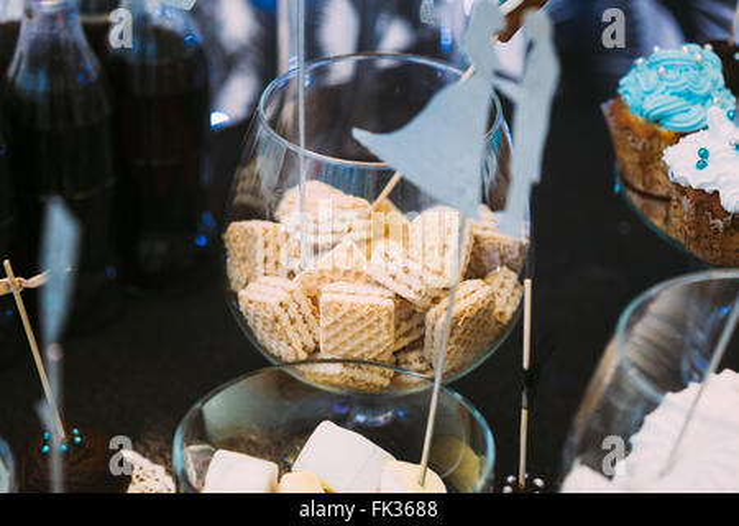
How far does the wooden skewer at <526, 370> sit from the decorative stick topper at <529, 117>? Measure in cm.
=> 15.4 cm
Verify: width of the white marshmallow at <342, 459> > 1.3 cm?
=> yes
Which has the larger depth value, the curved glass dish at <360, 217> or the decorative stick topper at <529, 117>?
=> the curved glass dish
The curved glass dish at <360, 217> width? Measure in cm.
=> 15.8 cm
